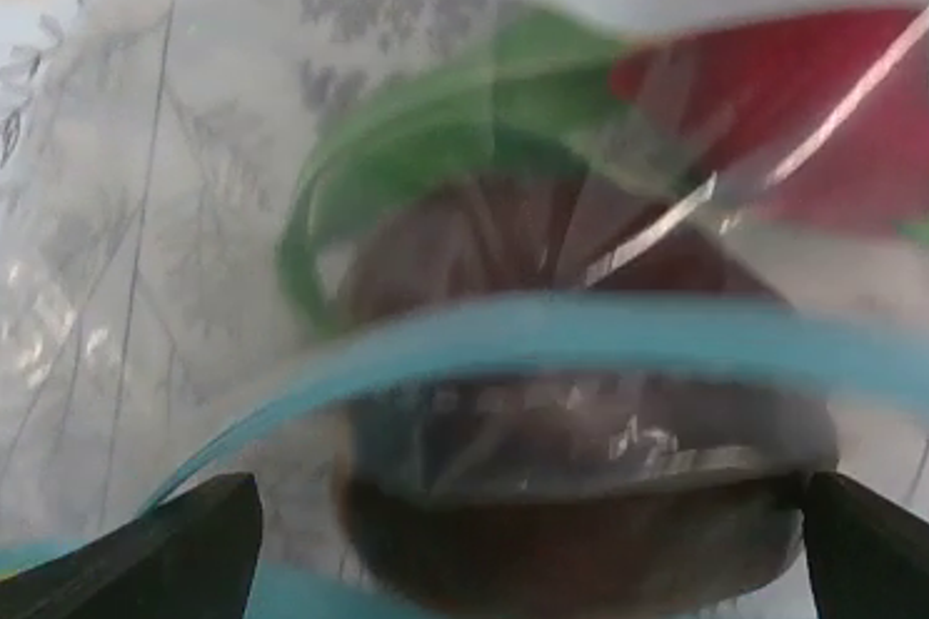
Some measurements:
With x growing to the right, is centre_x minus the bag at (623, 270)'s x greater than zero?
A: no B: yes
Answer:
A
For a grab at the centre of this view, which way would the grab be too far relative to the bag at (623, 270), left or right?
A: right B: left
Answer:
B
